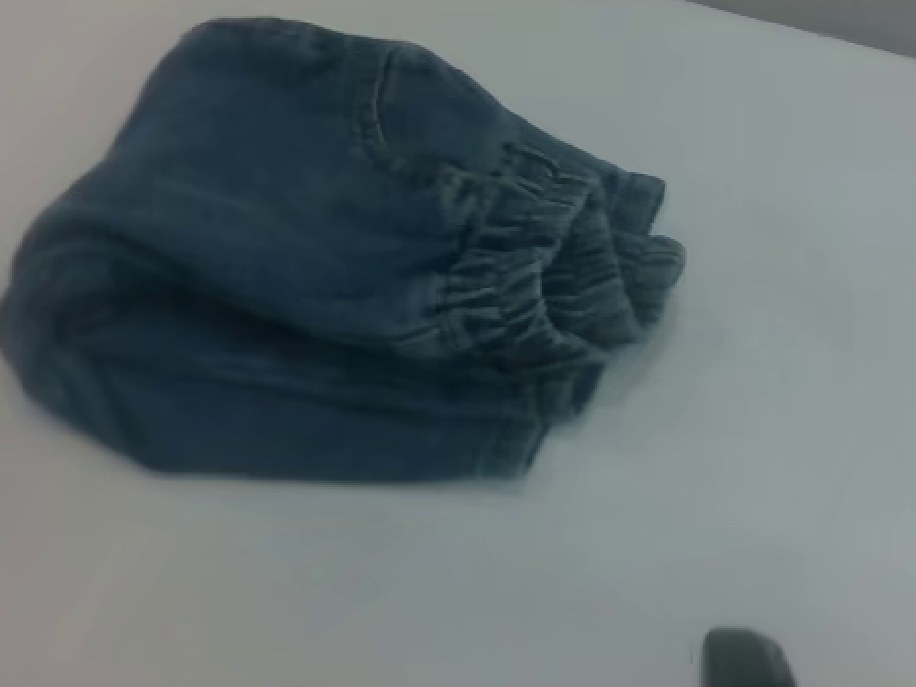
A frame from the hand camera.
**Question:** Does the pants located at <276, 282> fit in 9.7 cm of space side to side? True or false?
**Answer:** False

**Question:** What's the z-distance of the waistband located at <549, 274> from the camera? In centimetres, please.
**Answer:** 48.7 cm

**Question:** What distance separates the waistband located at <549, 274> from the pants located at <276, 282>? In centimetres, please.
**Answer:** 10.9 cm

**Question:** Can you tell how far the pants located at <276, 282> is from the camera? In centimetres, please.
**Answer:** 47.9 cm

